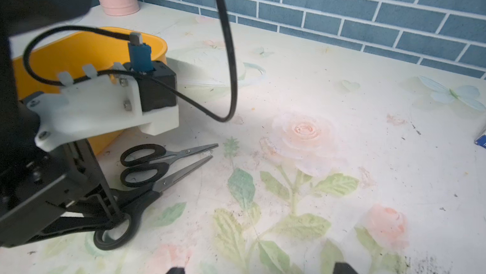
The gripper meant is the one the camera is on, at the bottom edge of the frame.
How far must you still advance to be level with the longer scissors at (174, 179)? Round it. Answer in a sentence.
The forward offset of the longer scissors at (174, 179) from the gripper's fingertips along the tool axis is 15 centimeters.
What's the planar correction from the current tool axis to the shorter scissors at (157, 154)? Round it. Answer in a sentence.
The alignment correction needed for the shorter scissors at (157, 154) in the gripper's own frame is 13 centimeters to the left and 4 centimeters down.
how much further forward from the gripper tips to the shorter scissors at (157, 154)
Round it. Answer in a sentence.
To be level with the shorter scissors at (157, 154), the gripper must still advance 18 centimeters.
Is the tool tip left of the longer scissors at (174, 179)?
no
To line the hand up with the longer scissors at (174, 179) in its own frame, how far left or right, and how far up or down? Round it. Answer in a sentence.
The in-plane displacement from the gripper axis to the longer scissors at (174, 179) amounts to 10 centimeters to the left and 5 centimeters down.
